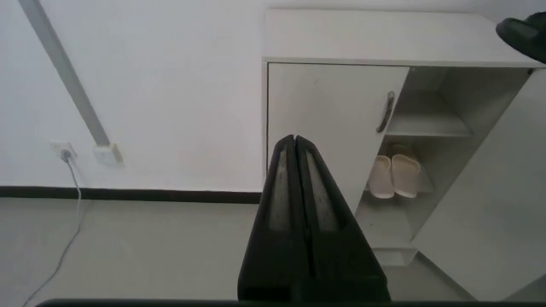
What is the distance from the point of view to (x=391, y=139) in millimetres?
830

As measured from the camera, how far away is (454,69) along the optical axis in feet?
2.165

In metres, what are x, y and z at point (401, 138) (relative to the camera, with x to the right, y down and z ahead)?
(0.383, -0.052, 0.830)

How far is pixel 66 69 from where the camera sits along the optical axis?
0.700 meters

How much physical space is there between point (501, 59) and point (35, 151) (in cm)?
121.9

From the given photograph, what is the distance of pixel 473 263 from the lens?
0.678 meters

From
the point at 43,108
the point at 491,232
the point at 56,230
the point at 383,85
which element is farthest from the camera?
the point at 56,230

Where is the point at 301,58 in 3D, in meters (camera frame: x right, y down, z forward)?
(0.044, -0.144, 0.415)

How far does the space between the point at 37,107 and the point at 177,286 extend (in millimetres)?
651

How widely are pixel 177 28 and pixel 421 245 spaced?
841 mm

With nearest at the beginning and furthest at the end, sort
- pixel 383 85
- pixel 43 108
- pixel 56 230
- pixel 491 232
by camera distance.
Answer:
pixel 383 85
pixel 491 232
pixel 43 108
pixel 56 230

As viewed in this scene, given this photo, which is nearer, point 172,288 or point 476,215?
point 476,215

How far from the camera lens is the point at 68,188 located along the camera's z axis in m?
1.021

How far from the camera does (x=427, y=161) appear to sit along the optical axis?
0.759 m

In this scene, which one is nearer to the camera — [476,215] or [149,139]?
[476,215]

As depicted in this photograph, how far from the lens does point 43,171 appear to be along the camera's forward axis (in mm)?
968

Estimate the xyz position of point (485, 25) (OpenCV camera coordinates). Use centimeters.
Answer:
(42.1, -25.9, 55.3)

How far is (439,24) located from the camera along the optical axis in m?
0.546

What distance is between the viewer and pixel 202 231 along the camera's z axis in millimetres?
971

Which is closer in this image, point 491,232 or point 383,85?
point 383,85

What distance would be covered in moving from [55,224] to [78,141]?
13.38 inches

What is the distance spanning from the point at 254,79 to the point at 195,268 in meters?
0.606

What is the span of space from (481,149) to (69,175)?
1.200 m
